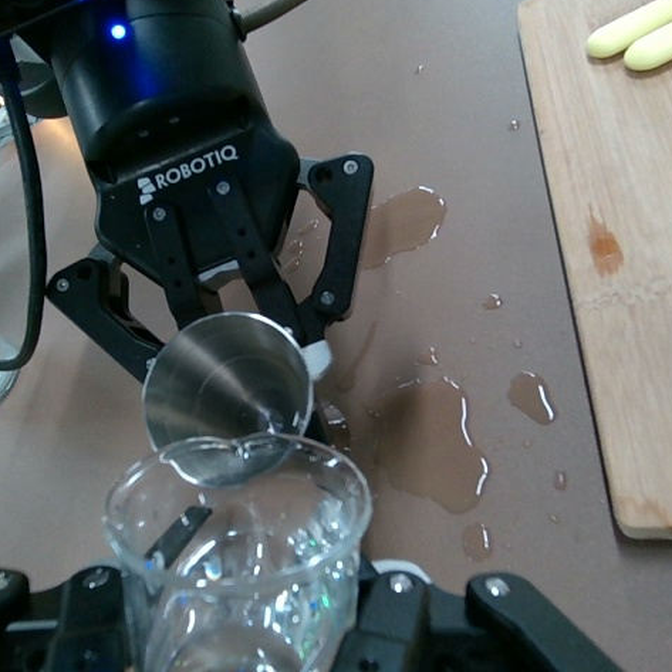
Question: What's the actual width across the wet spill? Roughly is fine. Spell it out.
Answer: five centimetres

